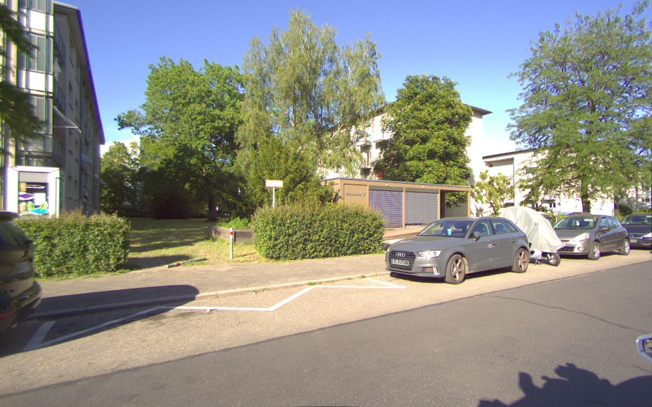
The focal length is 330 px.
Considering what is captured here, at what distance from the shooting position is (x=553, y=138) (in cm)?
2598

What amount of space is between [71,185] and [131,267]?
17.4 meters

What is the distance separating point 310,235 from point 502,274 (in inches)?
216

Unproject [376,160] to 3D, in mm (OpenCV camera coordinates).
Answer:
(4495, -4131, 31338)

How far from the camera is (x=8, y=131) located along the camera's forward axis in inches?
480

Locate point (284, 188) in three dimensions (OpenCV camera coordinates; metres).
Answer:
(-2.17, -0.82, 16.47)

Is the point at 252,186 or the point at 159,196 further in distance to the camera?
the point at 159,196

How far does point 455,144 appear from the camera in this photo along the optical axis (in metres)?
29.1

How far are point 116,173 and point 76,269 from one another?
265 ft

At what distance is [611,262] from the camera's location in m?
9.68

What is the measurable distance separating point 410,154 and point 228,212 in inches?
683

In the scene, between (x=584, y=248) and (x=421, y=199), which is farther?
(x=421, y=199)

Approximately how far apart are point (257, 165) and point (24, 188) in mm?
9450

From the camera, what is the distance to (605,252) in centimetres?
1223

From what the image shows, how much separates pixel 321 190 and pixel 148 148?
47.5 m

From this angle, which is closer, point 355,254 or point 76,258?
point 76,258

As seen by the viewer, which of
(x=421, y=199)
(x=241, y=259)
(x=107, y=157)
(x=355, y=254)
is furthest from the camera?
(x=107, y=157)

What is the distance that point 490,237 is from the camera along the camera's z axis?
25.9 feet

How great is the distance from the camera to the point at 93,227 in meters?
7.73

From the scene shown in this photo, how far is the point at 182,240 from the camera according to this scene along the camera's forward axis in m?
13.5

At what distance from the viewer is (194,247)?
38.7 ft

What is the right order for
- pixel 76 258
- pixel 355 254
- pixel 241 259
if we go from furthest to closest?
1. pixel 355 254
2. pixel 241 259
3. pixel 76 258

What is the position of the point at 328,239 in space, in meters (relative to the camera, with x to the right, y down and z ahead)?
(0.01, 1.07, 11.03)
